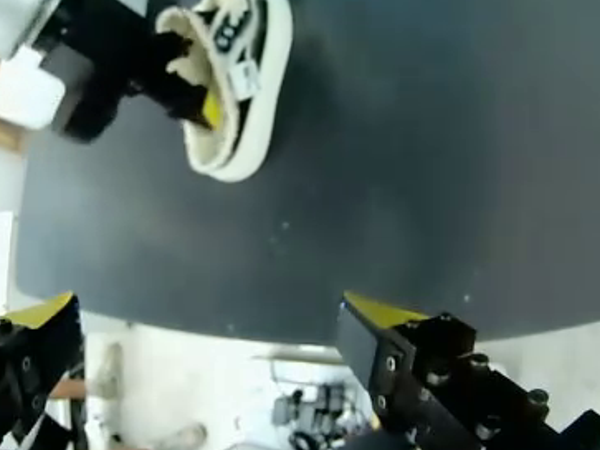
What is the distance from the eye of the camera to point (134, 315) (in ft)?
1.327

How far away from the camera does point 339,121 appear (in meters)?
0.327

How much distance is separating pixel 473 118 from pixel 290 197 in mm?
190

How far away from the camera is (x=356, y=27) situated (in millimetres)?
329

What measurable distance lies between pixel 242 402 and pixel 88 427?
106.7 centimetres

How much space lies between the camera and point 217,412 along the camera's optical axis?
1169mm

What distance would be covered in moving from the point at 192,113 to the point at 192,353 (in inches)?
45.37

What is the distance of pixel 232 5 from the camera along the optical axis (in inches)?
11.95

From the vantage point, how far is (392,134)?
30.4 centimetres

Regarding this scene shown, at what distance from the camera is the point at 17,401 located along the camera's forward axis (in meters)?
0.055

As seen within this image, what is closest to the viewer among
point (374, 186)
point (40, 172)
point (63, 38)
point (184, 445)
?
point (63, 38)

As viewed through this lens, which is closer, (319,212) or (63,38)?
(63,38)

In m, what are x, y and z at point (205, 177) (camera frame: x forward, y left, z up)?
(0.385, 0.106, 0.053)

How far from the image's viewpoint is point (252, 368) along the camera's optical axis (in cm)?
102.5

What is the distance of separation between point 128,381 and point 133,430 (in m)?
0.271

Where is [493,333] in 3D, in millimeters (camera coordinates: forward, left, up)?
(249, -164, -92)

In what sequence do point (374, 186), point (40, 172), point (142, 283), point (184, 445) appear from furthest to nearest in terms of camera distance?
point (184, 445), point (40, 172), point (142, 283), point (374, 186)

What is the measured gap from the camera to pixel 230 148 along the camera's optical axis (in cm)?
31.8

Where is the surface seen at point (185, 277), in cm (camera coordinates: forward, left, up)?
(37.9, 12.6, -6.0)

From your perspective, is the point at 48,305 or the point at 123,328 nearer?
the point at 48,305

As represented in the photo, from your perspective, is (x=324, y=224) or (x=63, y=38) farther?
(x=324, y=224)

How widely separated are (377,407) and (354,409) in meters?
0.926

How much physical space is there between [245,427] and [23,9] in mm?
1185
